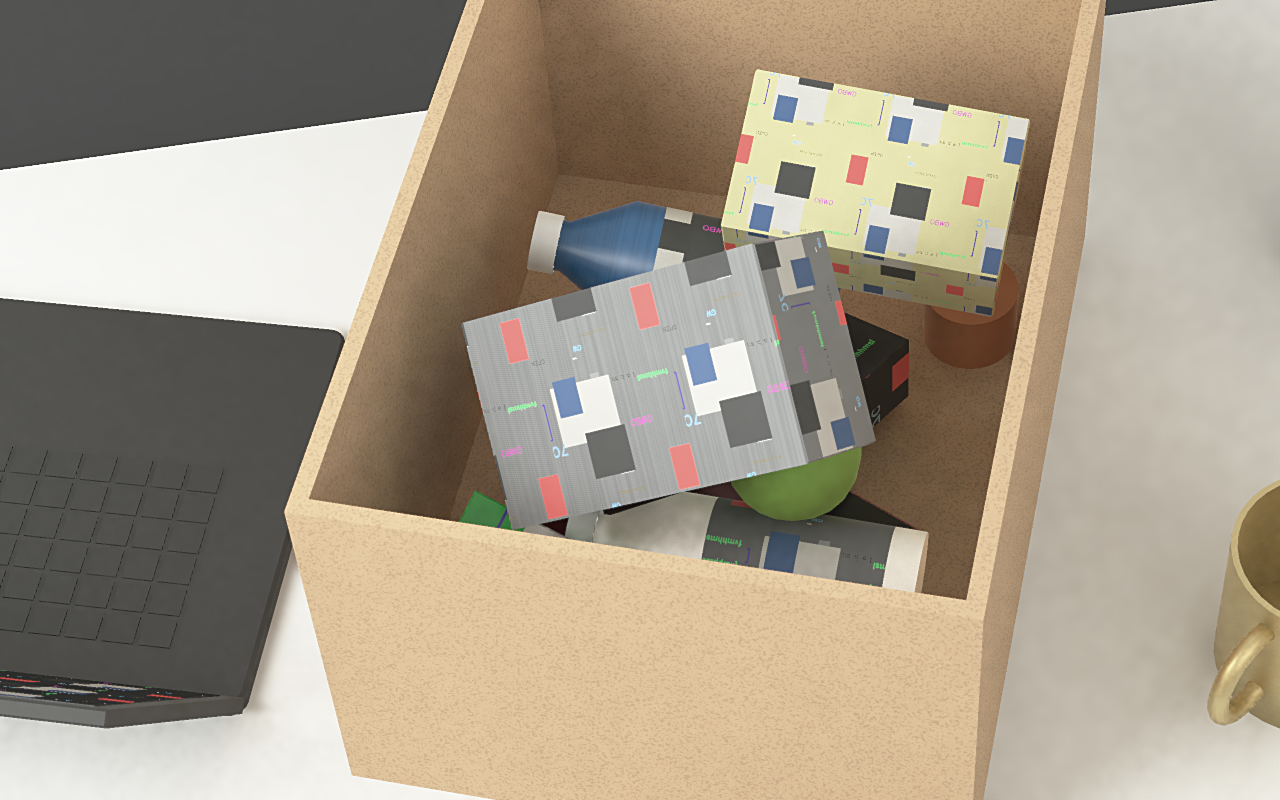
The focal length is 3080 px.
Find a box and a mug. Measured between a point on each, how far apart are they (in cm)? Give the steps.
Box: pixel (669, 381), depth ~ 134.1 cm
Mug: pixel (1250, 617), depth ~ 142.8 cm
Offset in the image plane ~ 29.1 cm
Depth offset = 142.8 - 134.1 = 8.7 cm
Total distance = sqrt(offset in the image plane**2 + depth offset**2) = sqrt(29.1**2 + 8.7**2) = 30.4 cm
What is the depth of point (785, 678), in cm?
132.9
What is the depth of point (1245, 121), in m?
1.711
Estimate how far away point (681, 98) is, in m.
1.640
